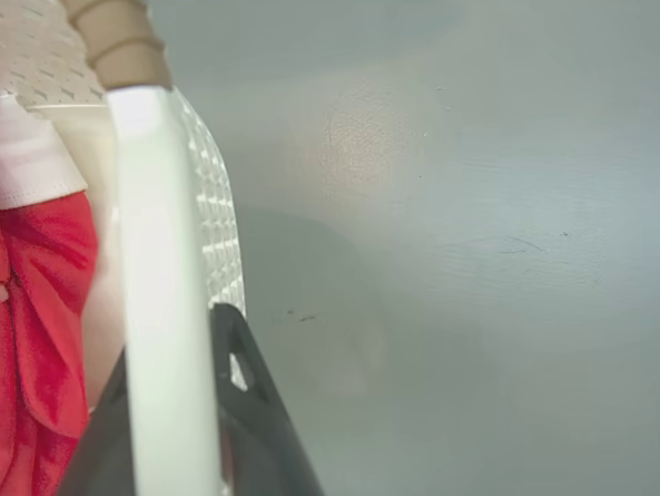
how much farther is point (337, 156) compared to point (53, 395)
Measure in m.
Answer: about 0.256 m
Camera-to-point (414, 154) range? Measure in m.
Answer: about 0.420 m
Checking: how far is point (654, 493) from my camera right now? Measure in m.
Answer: about 0.396 m
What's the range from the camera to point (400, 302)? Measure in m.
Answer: about 0.418 m
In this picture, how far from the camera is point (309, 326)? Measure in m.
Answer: about 0.427 m
